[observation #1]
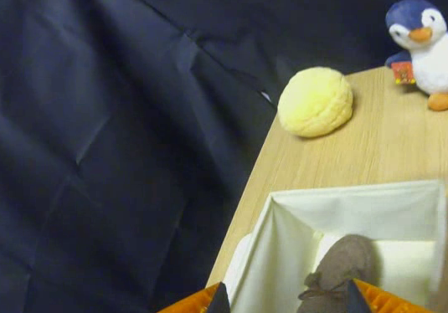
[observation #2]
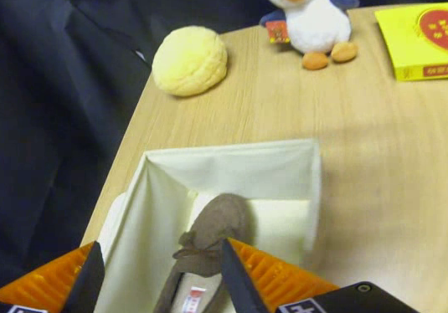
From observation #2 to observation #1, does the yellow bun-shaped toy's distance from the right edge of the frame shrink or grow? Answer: shrink
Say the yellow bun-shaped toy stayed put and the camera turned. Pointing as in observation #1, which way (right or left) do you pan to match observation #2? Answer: right
